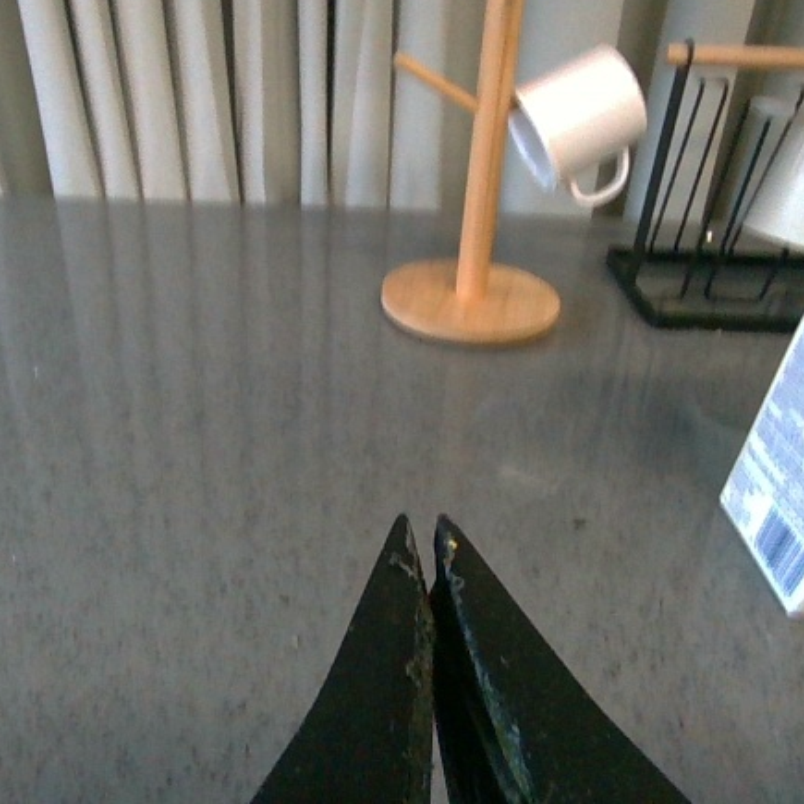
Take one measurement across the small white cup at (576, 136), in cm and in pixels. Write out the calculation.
Physical size: about 8.0 cm
Edge pixels: (526, 162), (643, 103)
Size in pixels = sqrt((643 - 526)^2 + (162 - 103)^2) = 131 px
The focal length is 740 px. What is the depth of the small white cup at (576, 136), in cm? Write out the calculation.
Depth = focal length * physical size / size in pixels = 740 * 8.0 / 131 = 45.2 cm
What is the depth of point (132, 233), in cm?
65.7
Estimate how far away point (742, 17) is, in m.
0.62
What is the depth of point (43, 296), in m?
0.54
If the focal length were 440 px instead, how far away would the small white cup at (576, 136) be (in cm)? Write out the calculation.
Depth = focal length * physical size / size in pixels = 440 * 8.0 / 131 = 26.9 cm
